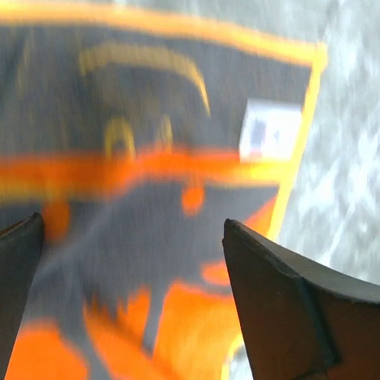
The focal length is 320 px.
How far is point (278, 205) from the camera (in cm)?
23.4
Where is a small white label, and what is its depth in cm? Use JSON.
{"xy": [272, 130], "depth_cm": 20.6}
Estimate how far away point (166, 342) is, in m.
0.24
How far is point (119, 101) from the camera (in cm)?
15.9
